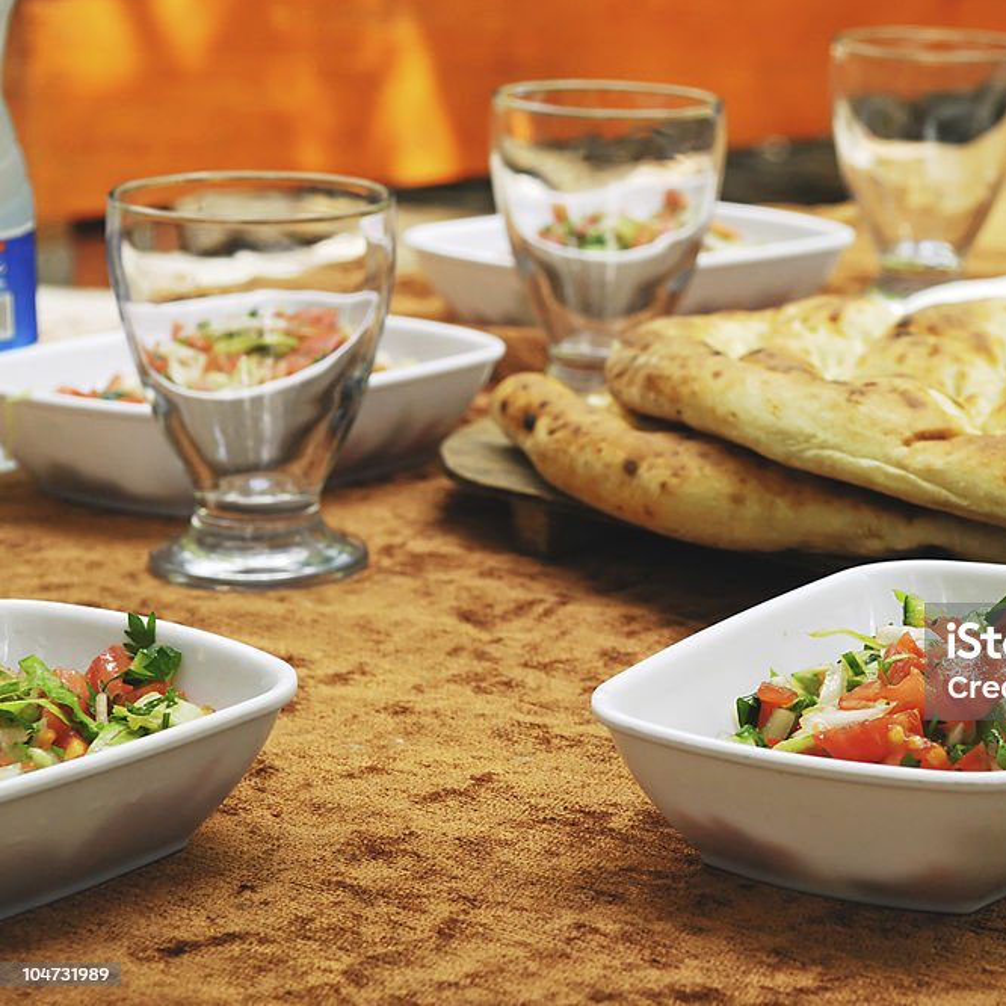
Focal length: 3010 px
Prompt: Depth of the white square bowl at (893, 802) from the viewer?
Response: Approx. 69 cm.

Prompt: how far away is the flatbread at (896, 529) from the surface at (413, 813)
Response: Approx. 18 cm.

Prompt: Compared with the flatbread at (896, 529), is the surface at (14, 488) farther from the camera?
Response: Yes.

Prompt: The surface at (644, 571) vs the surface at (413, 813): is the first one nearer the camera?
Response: No.

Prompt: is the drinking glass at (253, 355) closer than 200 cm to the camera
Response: Yes.

